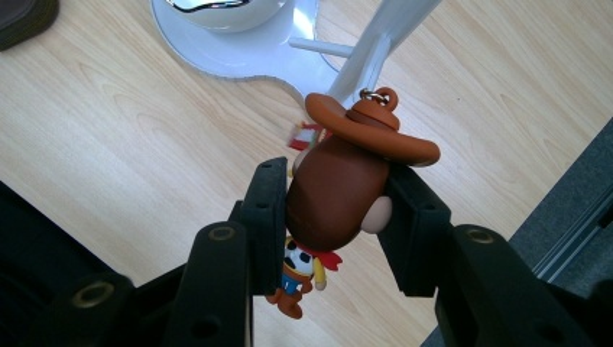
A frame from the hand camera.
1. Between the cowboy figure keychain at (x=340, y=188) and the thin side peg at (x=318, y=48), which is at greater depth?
The thin side peg.
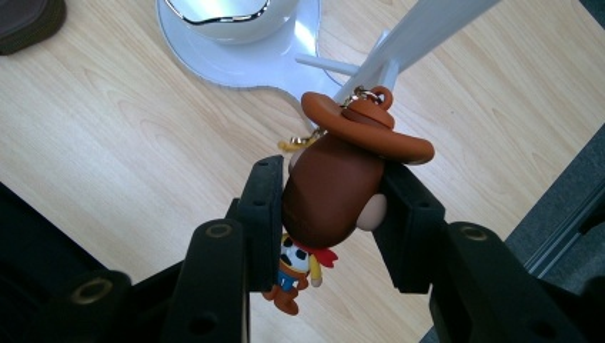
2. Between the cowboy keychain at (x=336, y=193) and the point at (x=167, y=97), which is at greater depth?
The point at (x=167, y=97).
